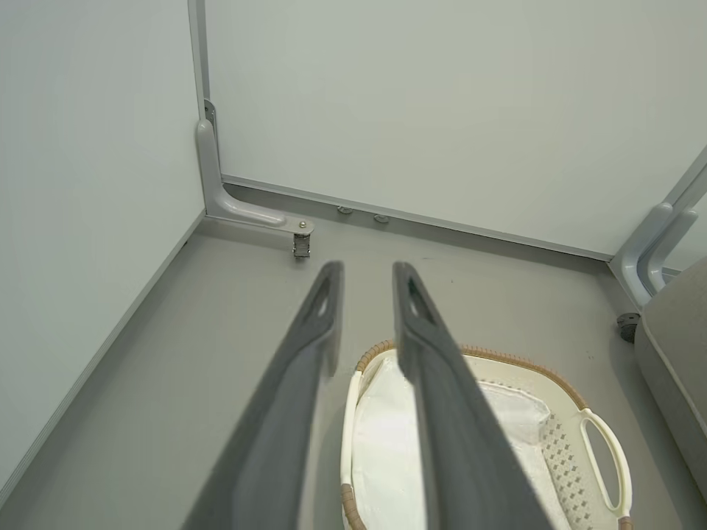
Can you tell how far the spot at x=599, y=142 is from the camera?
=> That's 68.2 centimeters.
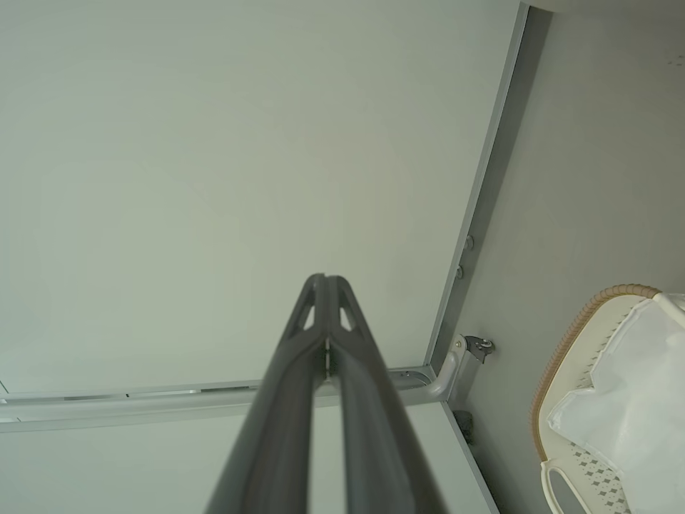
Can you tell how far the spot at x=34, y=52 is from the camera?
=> That's 51.6 centimeters.
